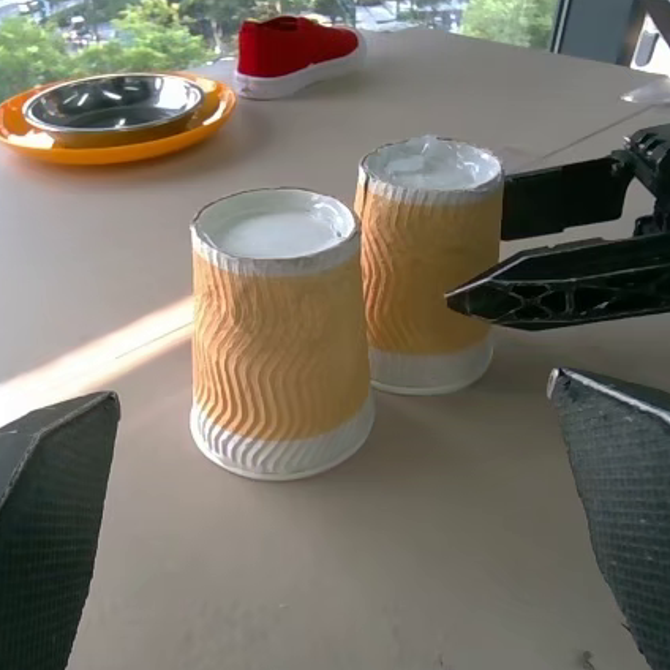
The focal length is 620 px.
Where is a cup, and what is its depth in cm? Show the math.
Position in the image: (282, 398)
Edge pixels: (282, 188), (282, 479)
Apparent size = 479 - 188 = 291 px
Real size ≈ 10.7 cm
Depth = focal length × real size / apparent size = 620 × 10.7 / 291 = 22.8 cm
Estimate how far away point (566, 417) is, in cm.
9.5
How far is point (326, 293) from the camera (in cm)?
20.8
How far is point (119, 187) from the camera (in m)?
0.465
